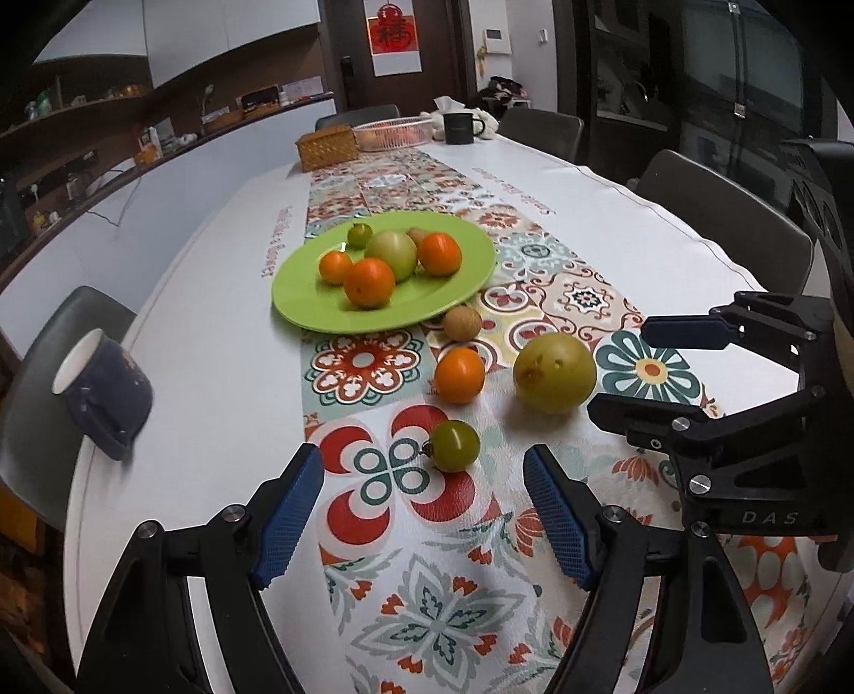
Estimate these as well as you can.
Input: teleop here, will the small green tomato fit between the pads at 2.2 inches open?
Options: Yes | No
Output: Yes
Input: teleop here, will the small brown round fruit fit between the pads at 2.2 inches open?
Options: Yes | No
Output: Yes
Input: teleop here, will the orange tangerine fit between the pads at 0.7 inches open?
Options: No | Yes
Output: No
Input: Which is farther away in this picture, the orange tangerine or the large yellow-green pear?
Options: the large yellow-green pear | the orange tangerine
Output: the orange tangerine
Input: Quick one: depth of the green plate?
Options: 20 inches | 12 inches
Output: 12 inches
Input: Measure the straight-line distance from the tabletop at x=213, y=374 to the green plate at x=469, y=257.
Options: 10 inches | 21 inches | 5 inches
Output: 10 inches
